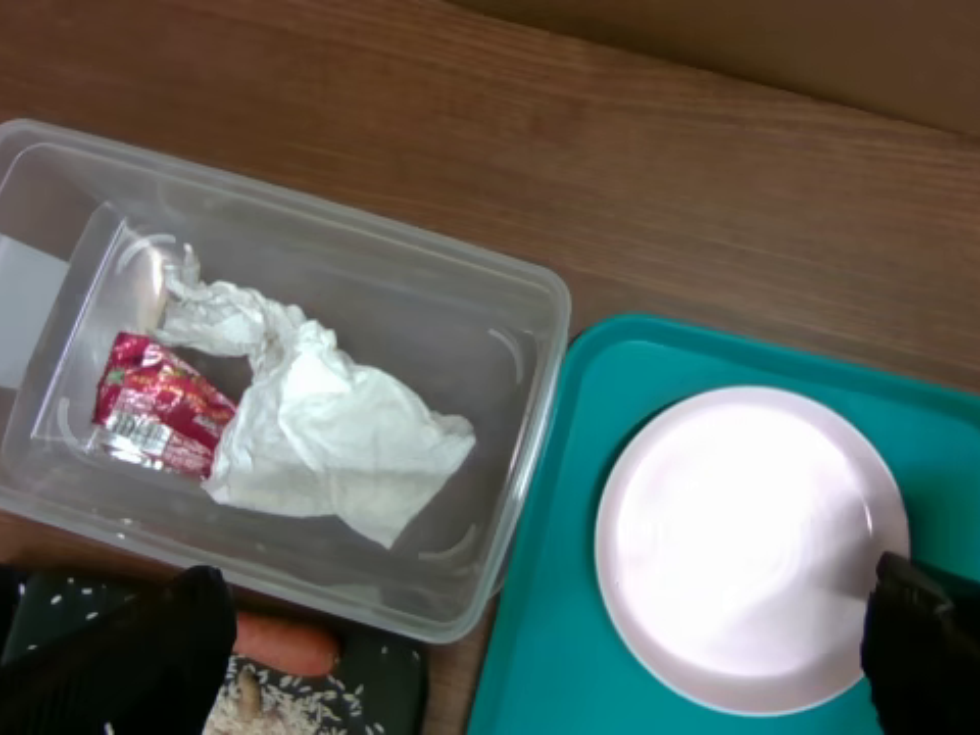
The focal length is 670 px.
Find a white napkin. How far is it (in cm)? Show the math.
Location: (337, 448)
Edge pixels: (222, 502), (334, 336)
Apparent span = sqrt((334 - 222)**2 + (502 - 336)**2) = 200 px
Real span ~ 10.7 cm
Distance = focal length * real span / apparent span = 670 * 10.7 / 200 = 35.8 cm
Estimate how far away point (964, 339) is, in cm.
43.2
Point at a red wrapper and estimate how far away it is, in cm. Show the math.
Location: (166, 411)
Edge pixels: (143, 465), (181, 359)
Apparent span = sqrt((181 - 143)**2 + (465 - 359)**2) = 113 px
Real span ~ 6.7 cm
Distance = focal length * real span / apparent span = 670 * 6.7 / 113 = 39.7 cm
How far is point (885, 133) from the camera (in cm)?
45.6
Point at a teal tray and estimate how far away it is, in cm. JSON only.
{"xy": [564, 682], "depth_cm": 39.2}
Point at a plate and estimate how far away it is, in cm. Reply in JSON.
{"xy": [750, 521], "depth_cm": 40.5}
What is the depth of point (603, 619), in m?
0.398
